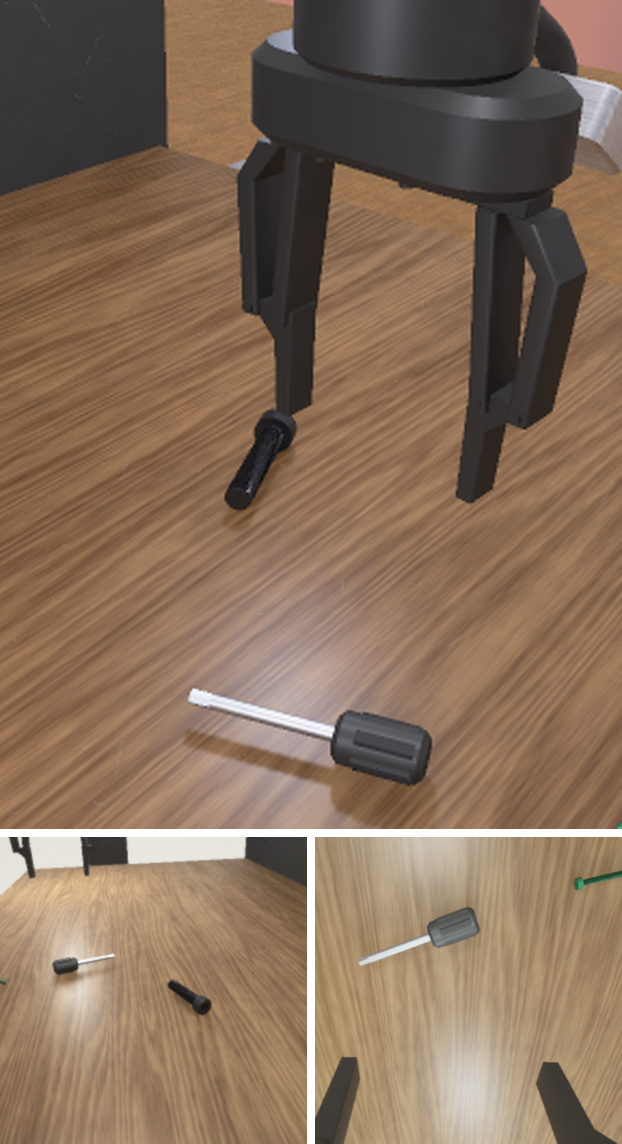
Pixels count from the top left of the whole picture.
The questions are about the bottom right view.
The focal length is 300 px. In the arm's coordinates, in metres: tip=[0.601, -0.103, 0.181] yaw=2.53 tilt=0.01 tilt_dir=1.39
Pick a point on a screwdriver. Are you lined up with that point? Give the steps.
Screwdriver: at (437, 933)
Going straight down, the gripper lands at: (440, 938)
Offset right in the picture ≈ -0.003 m
Offset up in the picture ≈ 0.003 m
Picture right, in the arm's axes = (cos(yaw), sin(yaw)) = (cos(2.53), sin(2.53)) = (-0.819, 0.574)
Picture up, in the arm's axes = (-sin(yaw), cos(yaw)) = (-0.574, -0.819)
Move = offset right · picture right + offset up · picture up = -0.003 · (-0.819, 0.574) + 0.003 · (-0.574, -0.819) = (0.001, -0.004) m
Target = tip + move = (0.601, -0.103) + (0.001, -0.004) = (0.602, -0.107) m
Distance to move = √(0.001² + (-0.004)²) = 0.004 m
Lined up (within 0.02 m)? 0.004 < 0.02, so yes
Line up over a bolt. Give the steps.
Bolt: at (582, 882)
Going straight down, the gripper lands at: (440, 938)
Offset right in the picture ≈ 0.109 m
Offset up in the picture ≈ 0.042 m
Picture right, in the arm's axes = (cos(yaw), sin(yaw)) = (cos(2.53), sin(2.53)) = (-0.819, 0.574)
Picture up, in the arm's axes = (-sin(yaw), cos(yaw)) = (-0.574, -0.819)
Move = offset right · picture right + offset up · picture up = 0.109 · (-0.819, 0.574) + 0.042 · (-0.574, -0.819) = (-0.113, 0.028) m
Target = tip + move = (0.601, -0.103) + (-0.113, 0.028) = (0.488, -0.075) m
Distance to move = √((-0.113)² + 0.028²) = 0.116 m
Lined up to begin with (within 0.02 m)? 0.116 ≥ 0.02, so no
